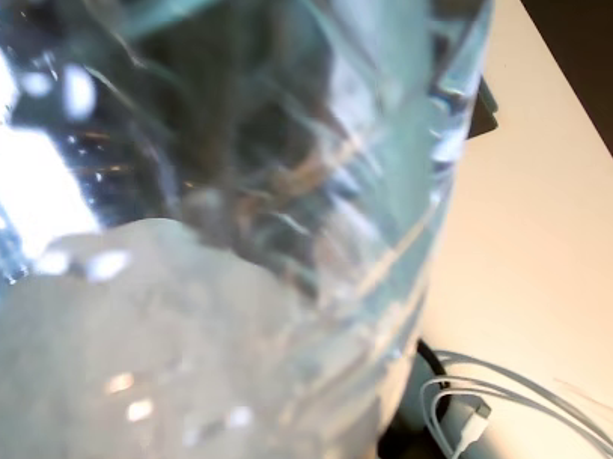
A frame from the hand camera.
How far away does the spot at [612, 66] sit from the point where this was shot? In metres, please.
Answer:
0.194 m
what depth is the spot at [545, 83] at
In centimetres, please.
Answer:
21.6 cm
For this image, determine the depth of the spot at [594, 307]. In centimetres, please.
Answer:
25.6 cm
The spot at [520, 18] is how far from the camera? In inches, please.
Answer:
8.3 in
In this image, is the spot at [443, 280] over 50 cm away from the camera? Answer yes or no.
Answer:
no
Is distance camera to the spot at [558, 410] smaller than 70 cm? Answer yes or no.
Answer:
yes
